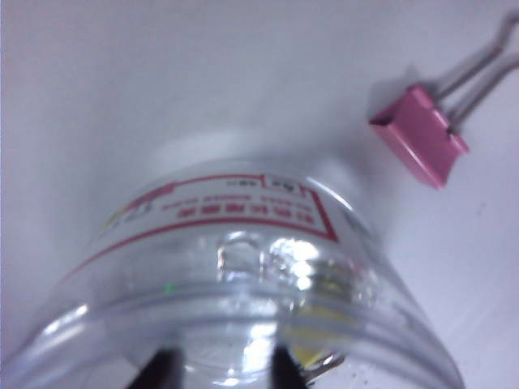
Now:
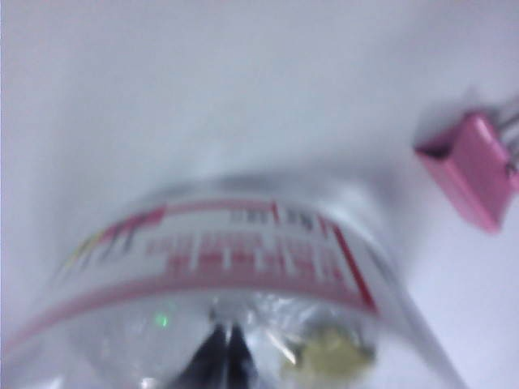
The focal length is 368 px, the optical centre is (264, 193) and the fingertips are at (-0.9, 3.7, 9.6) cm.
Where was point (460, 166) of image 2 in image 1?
[404, 132]
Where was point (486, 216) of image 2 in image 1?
[432, 175]
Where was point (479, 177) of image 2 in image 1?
[422, 141]
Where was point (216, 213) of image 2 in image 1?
[215, 182]
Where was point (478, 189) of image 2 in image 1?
[424, 152]
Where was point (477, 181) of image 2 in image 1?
[421, 145]
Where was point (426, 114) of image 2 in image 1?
[375, 91]
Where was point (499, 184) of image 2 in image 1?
[442, 147]
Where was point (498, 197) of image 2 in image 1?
[443, 159]
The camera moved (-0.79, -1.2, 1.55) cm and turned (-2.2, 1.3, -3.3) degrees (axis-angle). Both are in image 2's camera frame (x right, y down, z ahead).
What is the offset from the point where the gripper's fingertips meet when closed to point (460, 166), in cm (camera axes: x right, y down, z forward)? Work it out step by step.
Match in image 1: (404, 132)
Lens distortion: small
Without the rotation = (404, 132) rotated by (2.2, -1.3, 3.3) degrees = (399, 126)
Disparity in x = 399 - 460 = -61 px
Pixels from centre = 399 - 264 = 135 px
Depth = (focal length × move right - pixels from centre × move ahead) / disparity = (368 × (-0.79) - 135 × 1.55) / (-61) = (-290.72 - 209.25) / (-61) = -499.97 / (-61) = 8.2 cm
Right of the camera = (x - centre x) × depth / focal length = (460 - 264) × 8.2 / 368 = 4.4 cm
Down from the camera = (y - centre y) × depth / focal length = (166 - 193) × 8.2 / 368 = -0.6 cm
From the fingertips = (right, down, depth) - fingertips = (4.4, -0.6, 8.2) - (-0.9, 3.7, 9.6) = (5.3, -4.3, -1.4) cm
Between the fingers? no
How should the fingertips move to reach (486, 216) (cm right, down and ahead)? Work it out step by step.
Match in image 1: (432, 175)
Lens distortion: small
Without the rotation = (432, 175) rotated by (2.2, -1.3, 3.3) degrees = (424, 170)
Disparity in x = 424 - 486 = -62 px
Pixels from centre = 424 - 264 = 160 px
Depth = (focal length × move right - pixels from centre × move ahead) / disparity = (368 × (-0.79) - 160 × 1.55) / (-62) = (-290.72 - 248) / (-62) = -538.72 / (-62) = 8.7 cm
Right of the camera = (x - centre x) × depth / focal length = (486 - 264) × 8.7 / 368 = 5.2 cm
Down from the camera = (y - centre y) × depth / focal length = (216 - 193) × 8.7 / 368 = 0.5 cm
From the fingertips = (right, down, depth) - fingertips = (5.2, 0.5, 8.7) - (-0.9, 3.7, 9.6) = (6.1, -3.2, -0.9) cm
Between the fingers? no
